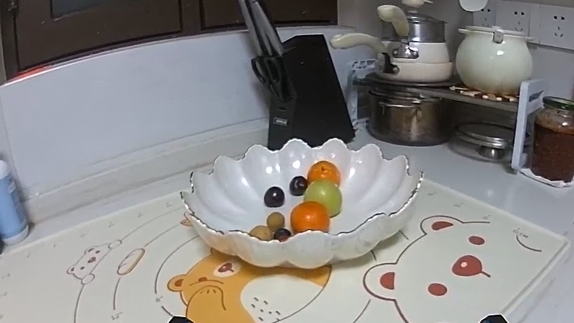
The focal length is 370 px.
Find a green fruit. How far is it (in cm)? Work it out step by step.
Pixel: (323, 190)
Opposite edges: (308, 185), (341, 205)
Apparent size = √((341 − 308)² + (205 − 185)²) = 39 px
Actual size ≈ 4.8 cm
Distance from the camera = focal length × actual size ÷ apparent size = 370 × 4.8 ÷ 39 = 45.5 cm
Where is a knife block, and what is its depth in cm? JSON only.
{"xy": [316, 115], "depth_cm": 68.9}
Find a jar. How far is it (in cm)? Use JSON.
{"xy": [557, 123], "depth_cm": 54.1}
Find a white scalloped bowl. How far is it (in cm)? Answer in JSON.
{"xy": [223, 201], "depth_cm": 47.7}
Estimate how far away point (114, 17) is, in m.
0.52
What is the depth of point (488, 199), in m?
0.53
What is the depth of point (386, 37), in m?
0.73
